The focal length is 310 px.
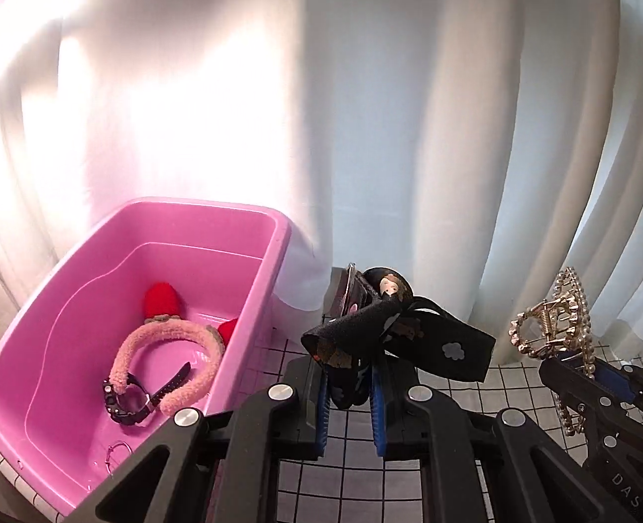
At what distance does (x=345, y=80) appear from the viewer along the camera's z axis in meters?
0.290

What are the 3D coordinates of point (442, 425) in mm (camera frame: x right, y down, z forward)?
(28, 39, 61)

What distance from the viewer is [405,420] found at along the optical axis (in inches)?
2.71

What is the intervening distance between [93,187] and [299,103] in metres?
0.272

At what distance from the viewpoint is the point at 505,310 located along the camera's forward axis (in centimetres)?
35.8

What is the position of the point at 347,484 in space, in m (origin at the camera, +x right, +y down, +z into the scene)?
(0.022, 0.251, 0.274)

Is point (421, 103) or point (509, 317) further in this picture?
point (509, 317)

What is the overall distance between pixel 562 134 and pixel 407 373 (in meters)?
0.304

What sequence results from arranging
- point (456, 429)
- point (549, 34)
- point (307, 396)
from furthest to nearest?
point (549, 34)
point (307, 396)
point (456, 429)

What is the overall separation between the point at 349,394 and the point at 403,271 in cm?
33.8

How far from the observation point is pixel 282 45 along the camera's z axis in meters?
0.206

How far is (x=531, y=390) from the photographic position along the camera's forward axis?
360 mm

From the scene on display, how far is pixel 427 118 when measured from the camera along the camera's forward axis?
0.272 metres

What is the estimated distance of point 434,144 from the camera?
0.876 feet

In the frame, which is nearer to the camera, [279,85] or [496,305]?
[279,85]

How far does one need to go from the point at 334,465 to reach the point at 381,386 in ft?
0.954

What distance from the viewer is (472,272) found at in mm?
295

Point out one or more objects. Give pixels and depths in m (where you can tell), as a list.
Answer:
- black bow hair clip (402,337): 0.107 m
- pink fuzzy headband (170,347): 0.394 m
- black watch (135,396): 0.321 m
- pink bin (270,242)
